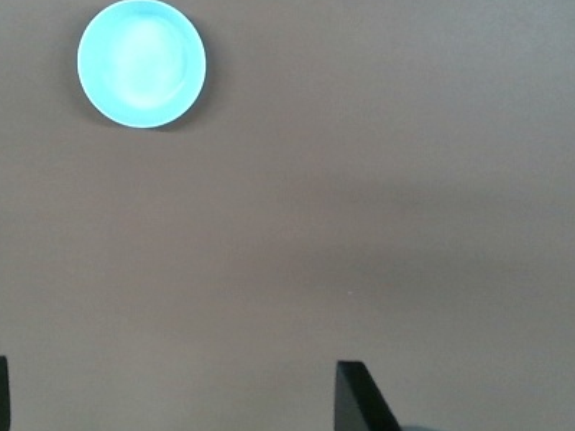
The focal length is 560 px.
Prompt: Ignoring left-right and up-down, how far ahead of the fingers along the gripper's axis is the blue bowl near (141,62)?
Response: About 413 millimetres along the axis.

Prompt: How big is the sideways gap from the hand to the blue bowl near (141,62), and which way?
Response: 58 millimetres left.

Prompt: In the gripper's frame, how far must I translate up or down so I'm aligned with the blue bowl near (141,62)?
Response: It's 121 millimetres up.

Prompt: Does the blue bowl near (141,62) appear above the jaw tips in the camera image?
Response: Yes.

